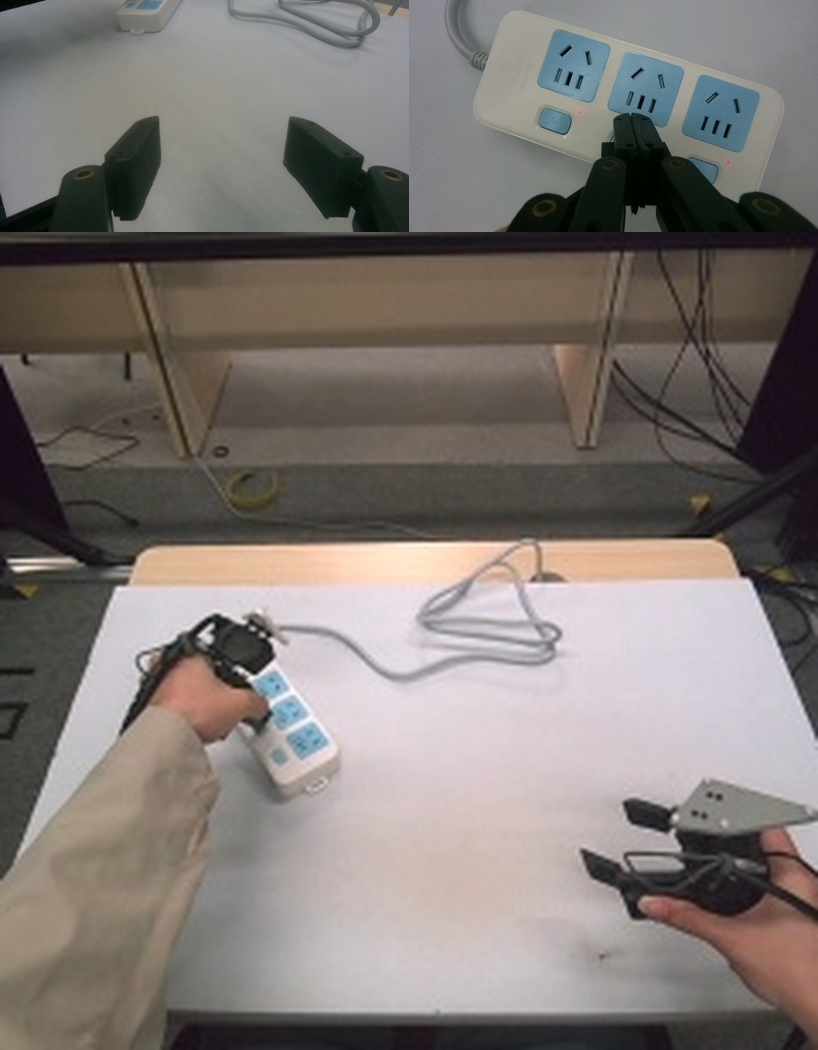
[request] Which of the two, the blue button @ 554,120 or the spot at pixel 686,13, is further from the camera?
[reply] spot at pixel 686,13
[request] If I'm looking through this camera, how far away is the spot at pixel 691,112? I need it in centimeters. Leave out the unit.
[reply] 11.2
[request] Distance of the spot at pixel 592,103 from the lens? I need it in centimeters. Leave out the unit.
[reply] 11.5
[request] Depth of the spot at pixel 708,156 from the viewer? I need it in centimeters. Leave out the unit.
[reply] 11.1
[request] Checking: how far is the spot at pixel 538,77 from my camera right now? I need it in centimeters. Leave out the unit.
[reply] 11.8
[request] What's the distance to the spot at pixel 612,127 from the camera position? I need it in centimeters. Leave out the unit.
[reply] 11.4
[request] How far from the camera would you say the spot at pixel 735,136 is? I need it in centimeters. Leave out the unit.
[reply] 11.1
[request] So how far is the blue button @ 554,120 from the spot at pixel 612,127? I need it in centimeters. Leave out the unit.
[reply] 3.3
